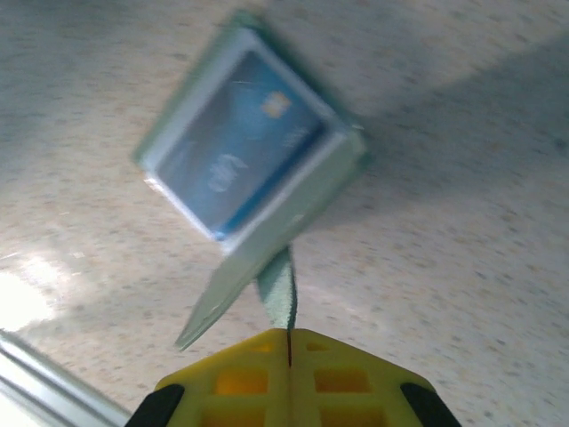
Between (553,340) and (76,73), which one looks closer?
(553,340)

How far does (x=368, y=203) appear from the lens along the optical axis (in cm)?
17.9

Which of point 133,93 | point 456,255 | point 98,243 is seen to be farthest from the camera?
point 98,243

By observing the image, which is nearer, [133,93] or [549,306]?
[549,306]

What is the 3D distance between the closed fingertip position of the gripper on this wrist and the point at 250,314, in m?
0.13

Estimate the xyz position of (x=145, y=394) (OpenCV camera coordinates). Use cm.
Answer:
(-10.5, 13.2, 25.7)

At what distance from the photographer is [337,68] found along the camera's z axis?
0.17 m

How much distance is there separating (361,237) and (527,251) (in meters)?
0.08

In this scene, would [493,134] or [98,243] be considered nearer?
[493,134]

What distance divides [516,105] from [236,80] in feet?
0.43

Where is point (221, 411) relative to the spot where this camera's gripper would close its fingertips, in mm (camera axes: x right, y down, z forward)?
(-12, -2, -35)

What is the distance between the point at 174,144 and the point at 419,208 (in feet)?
0.46

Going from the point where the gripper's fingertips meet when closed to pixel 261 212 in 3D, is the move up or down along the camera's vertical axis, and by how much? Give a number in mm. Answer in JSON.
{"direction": "up", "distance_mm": 37}

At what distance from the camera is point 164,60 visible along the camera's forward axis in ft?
0.63

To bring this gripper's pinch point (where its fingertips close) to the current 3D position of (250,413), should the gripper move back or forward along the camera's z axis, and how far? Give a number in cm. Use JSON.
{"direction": "back", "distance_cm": 3.5}

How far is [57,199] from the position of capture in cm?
23.7

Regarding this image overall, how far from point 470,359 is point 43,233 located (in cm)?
28.8

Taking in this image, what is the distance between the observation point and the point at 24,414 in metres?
0.30

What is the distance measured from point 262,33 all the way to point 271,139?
0.06 m

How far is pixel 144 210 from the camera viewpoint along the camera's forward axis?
21.9 centimetres

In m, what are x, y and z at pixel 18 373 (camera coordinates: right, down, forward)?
(-0.227, 0.132, 0.292)

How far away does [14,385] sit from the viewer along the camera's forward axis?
297mm

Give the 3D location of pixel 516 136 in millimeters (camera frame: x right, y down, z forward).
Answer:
(104, -36, 154)

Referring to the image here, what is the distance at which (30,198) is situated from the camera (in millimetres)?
243

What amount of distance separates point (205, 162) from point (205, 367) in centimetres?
13.2

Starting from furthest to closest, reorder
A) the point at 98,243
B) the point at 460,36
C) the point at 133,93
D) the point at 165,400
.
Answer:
the point at 98,243 > the point at 133,93 > the point at 460,36 > the point at 165,400

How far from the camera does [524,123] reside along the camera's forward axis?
0.500ft
